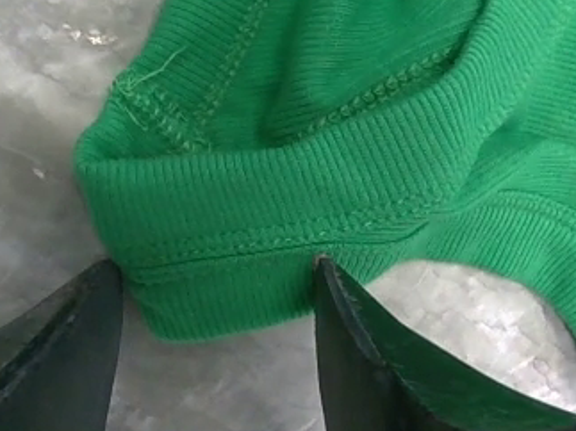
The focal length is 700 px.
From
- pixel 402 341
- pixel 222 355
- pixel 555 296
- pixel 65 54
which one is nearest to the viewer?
pixel 402 341

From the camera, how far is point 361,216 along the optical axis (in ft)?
0.488

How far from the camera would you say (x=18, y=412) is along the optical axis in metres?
0.082

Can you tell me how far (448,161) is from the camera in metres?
0.148

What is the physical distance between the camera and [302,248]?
0.150 meters

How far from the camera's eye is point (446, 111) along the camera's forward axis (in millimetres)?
146

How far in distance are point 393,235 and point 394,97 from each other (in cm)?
3.0

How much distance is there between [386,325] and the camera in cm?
10.8

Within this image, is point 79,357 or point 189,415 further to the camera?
point 189,415

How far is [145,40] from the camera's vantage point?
14.5cm

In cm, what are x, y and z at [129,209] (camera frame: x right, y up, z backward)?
(-3.2, 0.1, -14.1)

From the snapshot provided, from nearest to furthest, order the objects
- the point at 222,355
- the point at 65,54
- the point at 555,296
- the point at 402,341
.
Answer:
the point at 402,341 → the point at 65,54 → the point at 222,355 → the point at 555,296

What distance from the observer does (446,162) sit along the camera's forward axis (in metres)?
0.148

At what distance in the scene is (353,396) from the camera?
98 mm

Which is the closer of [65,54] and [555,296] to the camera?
[65,54]

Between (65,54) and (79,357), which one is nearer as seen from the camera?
(79,357)

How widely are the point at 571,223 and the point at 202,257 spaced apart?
9.5 centimetres

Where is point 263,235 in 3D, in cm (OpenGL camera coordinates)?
(-0.5, -0.4, -14.7)

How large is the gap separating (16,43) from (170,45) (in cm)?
3.1

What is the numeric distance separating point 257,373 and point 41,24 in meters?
0.092

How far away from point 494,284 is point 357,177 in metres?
0.058

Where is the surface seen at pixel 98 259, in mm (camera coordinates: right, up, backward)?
(-41, -9, -150)

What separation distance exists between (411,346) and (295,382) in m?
0.076
